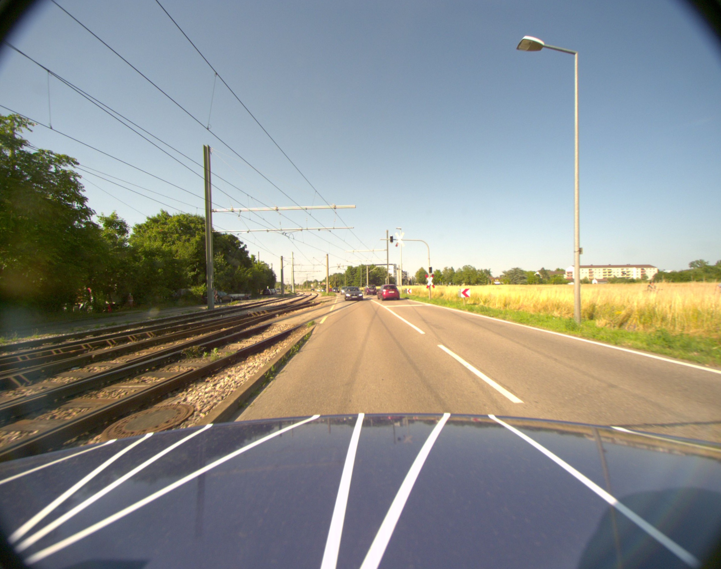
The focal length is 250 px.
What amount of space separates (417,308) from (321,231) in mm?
8920

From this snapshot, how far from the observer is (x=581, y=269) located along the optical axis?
297 inches

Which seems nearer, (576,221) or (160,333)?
(576,221)

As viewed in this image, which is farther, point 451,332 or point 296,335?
point 296,335

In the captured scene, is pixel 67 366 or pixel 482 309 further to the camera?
pixel 482 309

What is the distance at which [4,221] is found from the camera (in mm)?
10014

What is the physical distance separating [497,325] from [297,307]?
15.5 m

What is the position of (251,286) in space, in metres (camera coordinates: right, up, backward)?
(-19.95, 0.15, -45.79)

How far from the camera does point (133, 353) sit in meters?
6.88

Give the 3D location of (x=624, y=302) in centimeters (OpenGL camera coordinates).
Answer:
(900, -51, -869)

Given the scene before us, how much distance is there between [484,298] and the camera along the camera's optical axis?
15.2 metres

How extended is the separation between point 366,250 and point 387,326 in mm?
34266

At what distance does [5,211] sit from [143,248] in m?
14.7

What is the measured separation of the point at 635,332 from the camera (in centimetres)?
615

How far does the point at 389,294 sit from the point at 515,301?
10926mm

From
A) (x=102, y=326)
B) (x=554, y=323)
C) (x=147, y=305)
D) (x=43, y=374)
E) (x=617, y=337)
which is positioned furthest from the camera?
(x=147, y=305)

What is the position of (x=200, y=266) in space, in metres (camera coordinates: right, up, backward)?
(-23.00, 2.95, -36.14)

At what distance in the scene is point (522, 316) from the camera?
10870 mm

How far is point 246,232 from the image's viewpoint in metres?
19.1

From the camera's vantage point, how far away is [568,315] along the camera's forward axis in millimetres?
9492

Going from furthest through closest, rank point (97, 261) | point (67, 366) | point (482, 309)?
point (97, 261), point (482, 309), point (67, 366)

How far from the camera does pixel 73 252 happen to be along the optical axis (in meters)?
15.1

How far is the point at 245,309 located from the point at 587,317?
19.4 metres
